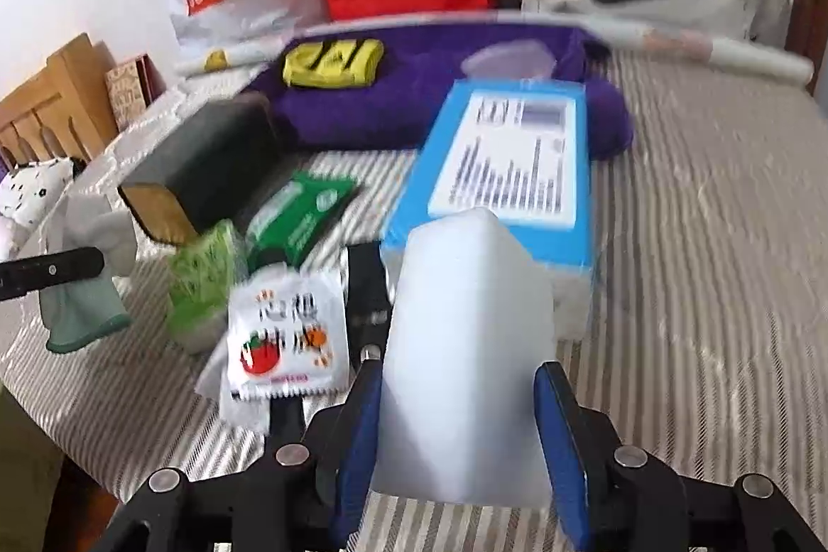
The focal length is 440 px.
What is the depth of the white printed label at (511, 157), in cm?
21.8
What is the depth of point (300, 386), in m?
0.194
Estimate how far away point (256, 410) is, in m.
0.187
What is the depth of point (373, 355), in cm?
21.3
